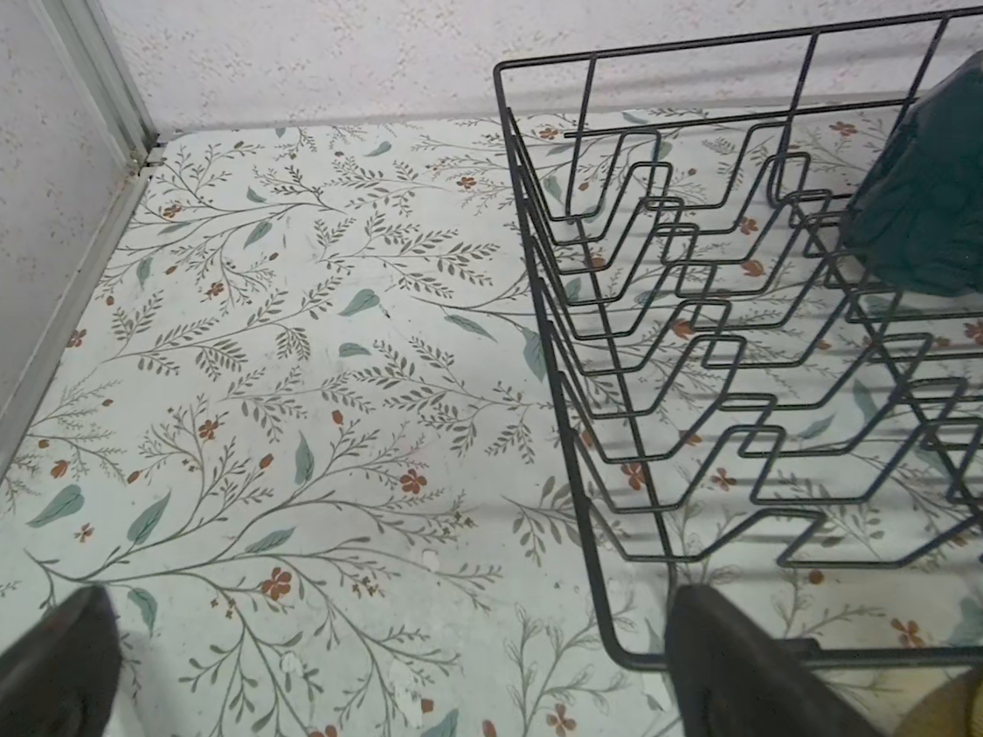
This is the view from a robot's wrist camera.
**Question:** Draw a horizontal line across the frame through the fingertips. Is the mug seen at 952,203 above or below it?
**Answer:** Above.

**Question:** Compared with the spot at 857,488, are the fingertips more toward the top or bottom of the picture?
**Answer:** Bottom.

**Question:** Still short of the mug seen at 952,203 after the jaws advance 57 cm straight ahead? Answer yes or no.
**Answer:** No.

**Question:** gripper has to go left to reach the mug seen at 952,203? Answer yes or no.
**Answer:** No.

